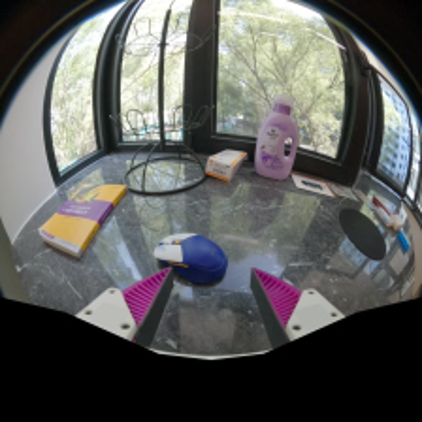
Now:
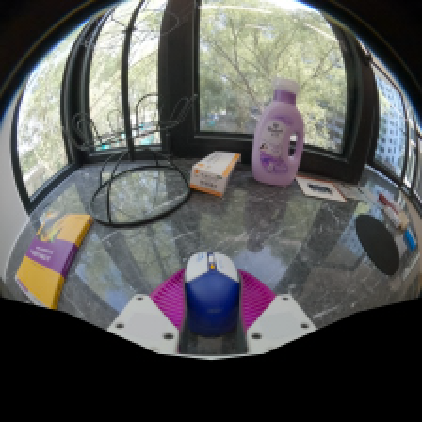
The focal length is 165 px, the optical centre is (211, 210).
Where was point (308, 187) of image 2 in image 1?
[300, 182]
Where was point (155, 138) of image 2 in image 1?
[178, 135]
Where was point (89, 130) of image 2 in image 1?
[119, 123]
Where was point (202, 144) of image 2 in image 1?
[217, 142]
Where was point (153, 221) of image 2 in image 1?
[176, 193]
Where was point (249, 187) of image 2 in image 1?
[251, 178]
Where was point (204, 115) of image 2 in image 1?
[221, 119]
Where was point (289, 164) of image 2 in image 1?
[284, 162]
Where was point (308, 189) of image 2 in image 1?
[300, 183]
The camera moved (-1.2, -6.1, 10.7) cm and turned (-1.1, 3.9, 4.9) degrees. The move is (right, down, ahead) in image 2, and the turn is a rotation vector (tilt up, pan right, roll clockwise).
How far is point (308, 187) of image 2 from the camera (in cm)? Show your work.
In image 1: (300, 182)
Lens distortion: too large to triangulate
Depth ≈ 39.9 cm
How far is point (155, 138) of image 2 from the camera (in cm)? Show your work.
In image 1: (178, 135)
Lens distortion: too large to triangulate
Depth ≈ 51.6 cm
